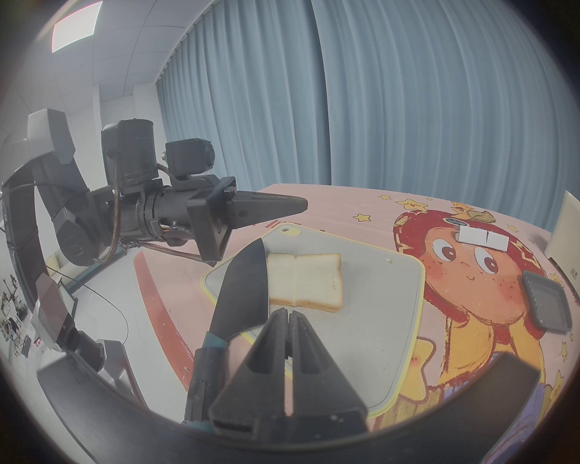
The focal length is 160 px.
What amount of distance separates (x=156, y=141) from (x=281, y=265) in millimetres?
3582

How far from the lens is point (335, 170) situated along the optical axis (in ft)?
3.102

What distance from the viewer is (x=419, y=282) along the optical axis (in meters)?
0.146

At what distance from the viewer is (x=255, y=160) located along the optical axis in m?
1.399

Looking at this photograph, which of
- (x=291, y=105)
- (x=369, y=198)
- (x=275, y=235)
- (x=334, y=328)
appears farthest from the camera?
(x=291, y=105)

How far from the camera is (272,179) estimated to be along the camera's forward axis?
4.582 ft

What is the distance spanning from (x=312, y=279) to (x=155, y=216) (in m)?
0.169

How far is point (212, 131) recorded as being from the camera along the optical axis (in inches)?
58.44

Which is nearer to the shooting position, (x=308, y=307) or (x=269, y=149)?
(x=308, y=307)

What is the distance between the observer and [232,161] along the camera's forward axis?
1.570 metres

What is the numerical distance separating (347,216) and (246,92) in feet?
4.588

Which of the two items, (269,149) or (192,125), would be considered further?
(192,125)

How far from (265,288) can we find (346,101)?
3.519ft

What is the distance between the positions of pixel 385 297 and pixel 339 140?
966 mm

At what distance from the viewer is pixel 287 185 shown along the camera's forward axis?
0.633 metres

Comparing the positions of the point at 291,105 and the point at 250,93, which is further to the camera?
the point at 250,93

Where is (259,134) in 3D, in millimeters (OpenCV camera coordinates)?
(-269, -851, 1227)

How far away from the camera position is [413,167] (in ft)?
2.339

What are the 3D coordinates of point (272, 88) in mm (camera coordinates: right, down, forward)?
(-132, -1071, 912)

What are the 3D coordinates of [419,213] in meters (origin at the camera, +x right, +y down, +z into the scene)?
(0.295, -0.042, 0.293)

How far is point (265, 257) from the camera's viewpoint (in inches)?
8.41

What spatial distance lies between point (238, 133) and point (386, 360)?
67.77 inches

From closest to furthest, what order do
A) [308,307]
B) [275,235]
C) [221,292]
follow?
1. [308,307]
2. [221,292]
3. [275,235]
